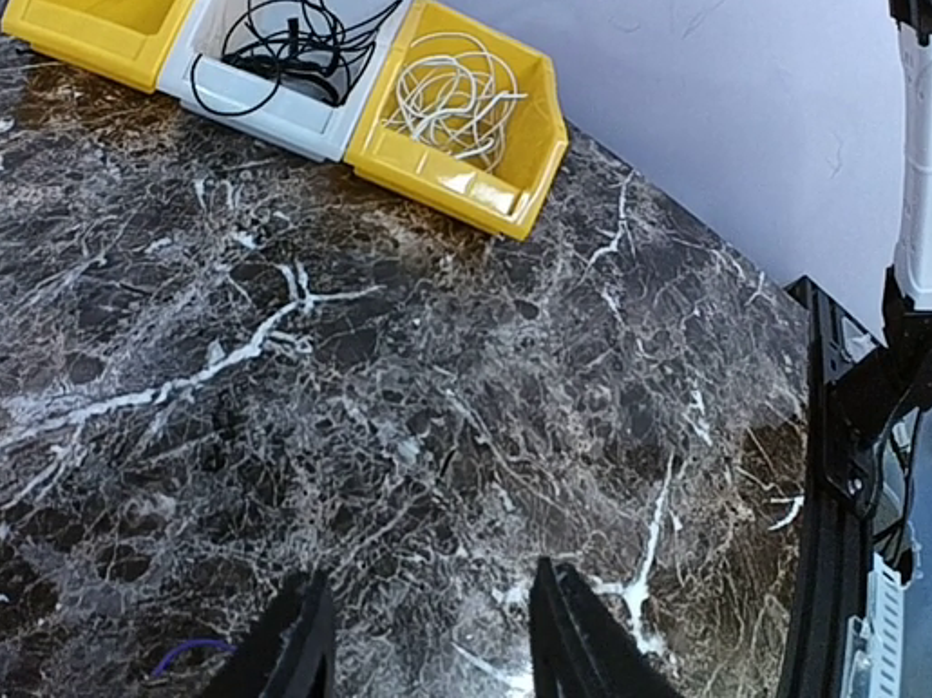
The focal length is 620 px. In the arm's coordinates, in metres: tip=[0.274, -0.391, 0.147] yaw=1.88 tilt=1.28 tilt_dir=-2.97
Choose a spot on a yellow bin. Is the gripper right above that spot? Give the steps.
Yellow bin: at (500, 201)
Where the gripper would land: (277, 691)
Offset right in the image ≈ 0.087 m
Offset up in the image ≈ 0.264 m
Image right, in the arm's axes = (cos(yaw), sin(yaw)) = (cos(1.88), sin(1.88)) = (-0.304, 0.953)
Image up, in the arm's axes = (-sin(yaw), cos(yaw)) = (-0.953, -0.304)
Move = offset right * image right + offset up * image up = 0.087 * (-0.304, 0.953) + 0.264 * (-0.953, -0.304) = (-0.278, 0.003) m
Goal = tip + move = (0.274, -0.391) + (-0.278, 0.003) = (-0.004, -0.388) m
Length of the move = sqrt((-0.278)^2 + 0.003^2) = 0.278 m
Lined up (within 0.02 m)? 0.278 >= 0.02, so no
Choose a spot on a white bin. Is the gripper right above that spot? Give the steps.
White bin: at (295, 120)
Where the gripper would land: (277, 691)
Offset right in the image ≈ -0.042 m (measured in the arm's xy plane; from this camera angle, the point appears right of the landing spot)
Offset up in the image ≈ 0.278 m
Image right, in the arm's axes = (cos(yaw), sin(yaw)) = (cos(1.88), sin(1.88)) = (-0.304, 0.953)
Image up, in the arm's axes = (-sin(yaw), cos(yaw)) = (-0.953, -0.304)
Move = offset right * image right + offset up * image up = -0.042 * (-0.304, 0.953) + 0.278 * (-0.953, -0.304) = (-0.252, -0.125) m
Goal = tip + move = (0.274, -0.391) + (-0.252, -0.125) = (0.022, -0.516) m
Length of the move = sqrt((-0.252)^2 + (-0.125)^2) = 0.281 m
Lined up (within 0.02 m)? 0.281 >= 0.02, so no
